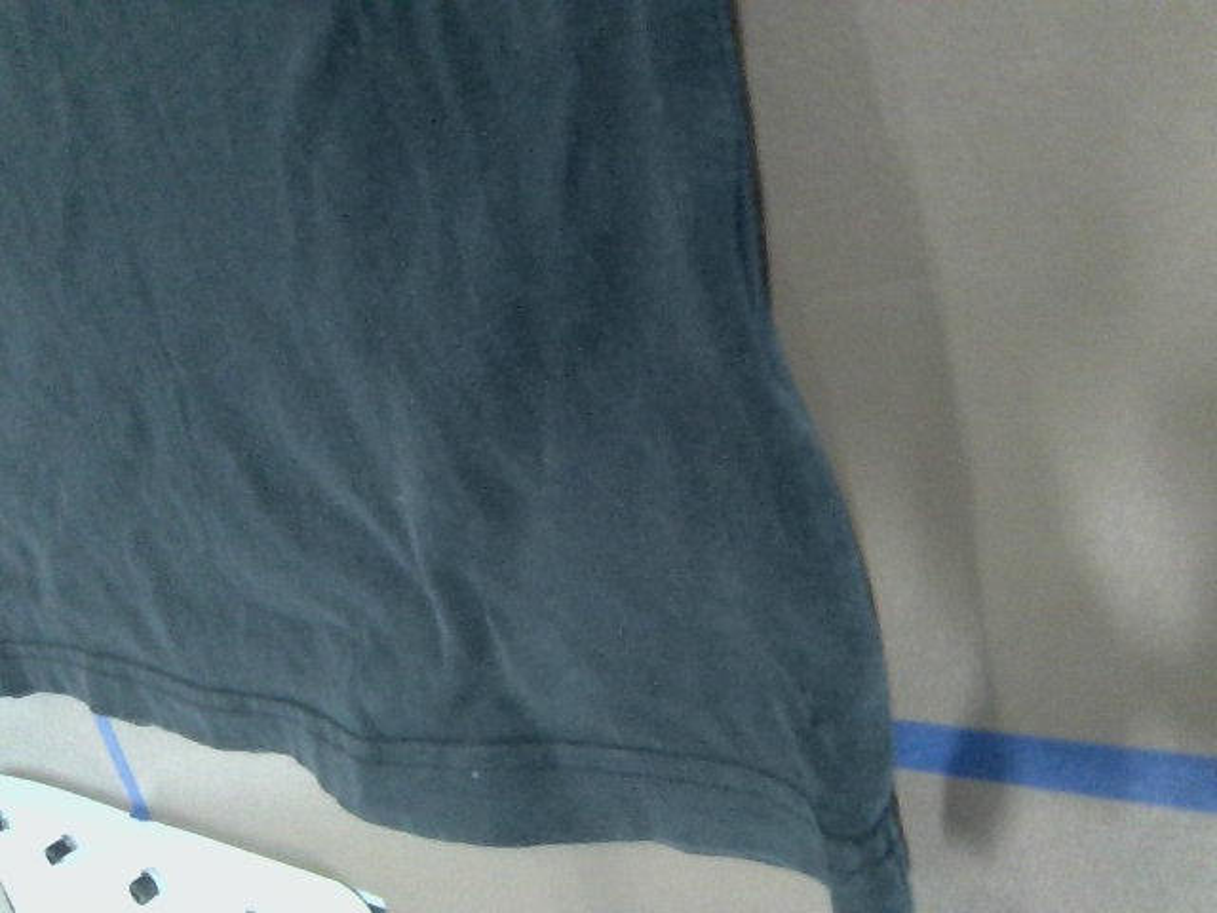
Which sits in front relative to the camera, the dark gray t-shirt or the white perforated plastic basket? the dark gray t-shirt
